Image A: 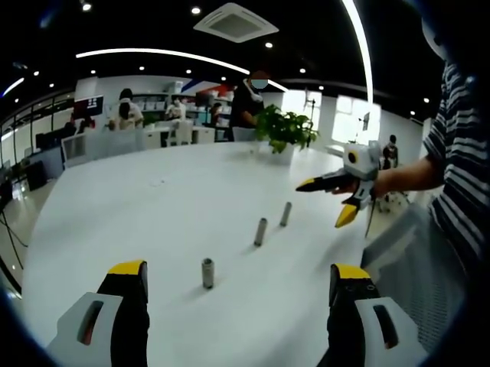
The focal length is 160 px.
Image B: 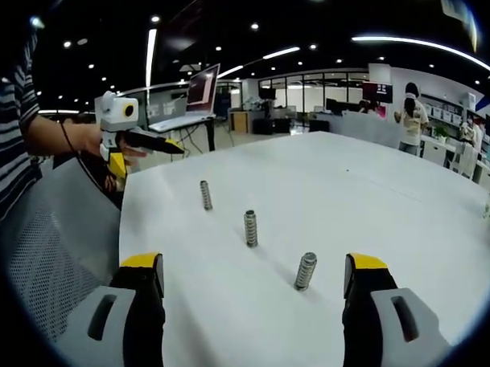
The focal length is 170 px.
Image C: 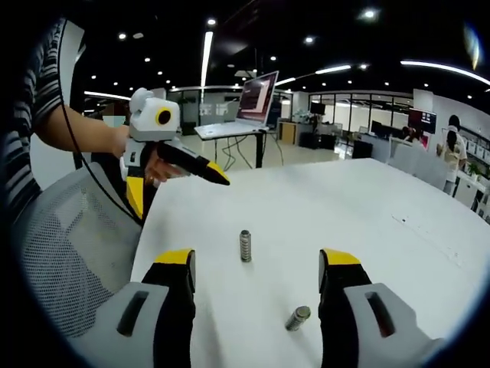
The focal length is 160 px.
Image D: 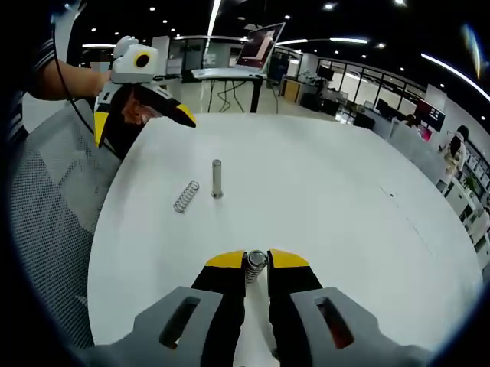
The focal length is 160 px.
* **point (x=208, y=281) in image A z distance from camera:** 0.19 m
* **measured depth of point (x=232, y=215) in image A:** 0.38 m
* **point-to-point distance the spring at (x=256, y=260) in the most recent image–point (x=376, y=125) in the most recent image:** 4.93 m
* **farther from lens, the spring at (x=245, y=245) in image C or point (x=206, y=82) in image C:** point (x=206, y=82) in image C
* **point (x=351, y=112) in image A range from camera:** 3.70 m
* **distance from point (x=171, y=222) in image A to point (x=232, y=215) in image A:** 0.14 m
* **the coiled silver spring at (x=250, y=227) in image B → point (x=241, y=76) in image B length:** 6.33 m
